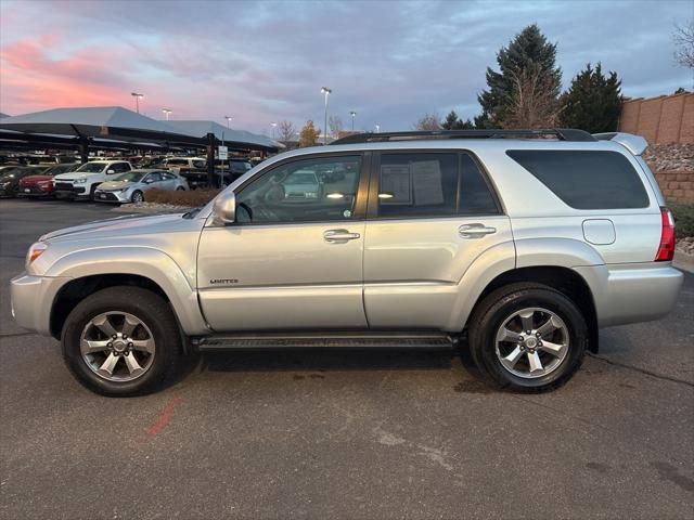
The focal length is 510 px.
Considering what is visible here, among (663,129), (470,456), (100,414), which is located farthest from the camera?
(663,129)

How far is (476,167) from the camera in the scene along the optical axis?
12.2ft

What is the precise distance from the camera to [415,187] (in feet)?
12.1

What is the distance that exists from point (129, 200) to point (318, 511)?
67.7 ft

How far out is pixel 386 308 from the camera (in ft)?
11.8

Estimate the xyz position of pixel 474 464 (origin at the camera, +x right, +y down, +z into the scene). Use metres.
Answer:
(0.72, 1.16, 2.89)

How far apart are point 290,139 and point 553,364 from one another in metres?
75.8

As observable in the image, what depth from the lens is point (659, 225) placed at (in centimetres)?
363

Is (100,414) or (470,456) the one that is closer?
(470,456)

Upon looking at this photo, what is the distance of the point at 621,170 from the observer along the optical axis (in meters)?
3.72

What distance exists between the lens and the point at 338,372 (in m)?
4.15

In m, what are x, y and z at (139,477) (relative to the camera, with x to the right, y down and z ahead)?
(-1.14, 1.19, 2.79)

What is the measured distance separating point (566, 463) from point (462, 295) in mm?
1216

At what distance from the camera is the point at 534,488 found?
8.75ft

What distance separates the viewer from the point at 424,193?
12.1 ft

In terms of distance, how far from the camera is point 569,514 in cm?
247

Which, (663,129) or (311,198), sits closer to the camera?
(311,198)

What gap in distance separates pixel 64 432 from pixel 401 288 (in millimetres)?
2401

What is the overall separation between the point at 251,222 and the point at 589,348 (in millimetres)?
2741

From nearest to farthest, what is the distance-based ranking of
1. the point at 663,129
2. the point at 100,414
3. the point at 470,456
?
the point at 470,456 → the point at 100,414 → the point at 663,129

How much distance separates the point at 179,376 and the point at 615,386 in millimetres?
3411

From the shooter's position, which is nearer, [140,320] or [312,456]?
[312,456]

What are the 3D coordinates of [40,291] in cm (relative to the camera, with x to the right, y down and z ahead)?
(-218, 23, 362)
